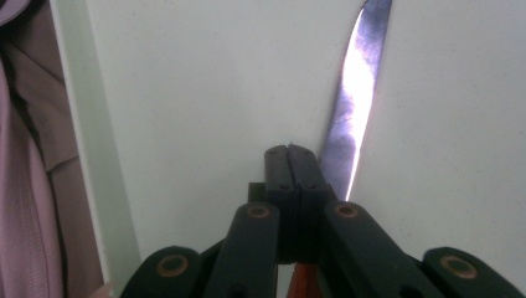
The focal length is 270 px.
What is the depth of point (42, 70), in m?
0.191
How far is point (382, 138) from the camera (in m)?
0.108
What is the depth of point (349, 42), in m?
0.113
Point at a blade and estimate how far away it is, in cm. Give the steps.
Location: (354, 93)
Edge pixels: (337, 93), (371, 101)
Size in the image = √((371 − 337)² + (101 − 93)²) = 35 px
Physical size ≈ 1.4 cm
Depth = focal length × physical size / size in the image = 270 × 1.4 / 35 = 10.8 cm
